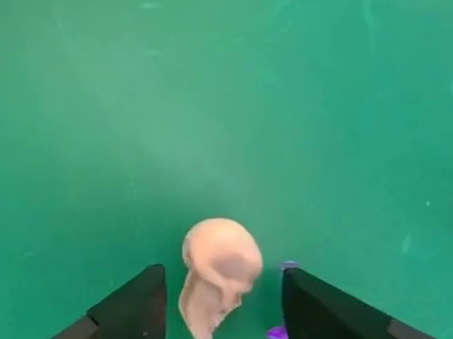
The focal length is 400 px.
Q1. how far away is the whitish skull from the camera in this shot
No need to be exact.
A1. 4 inches

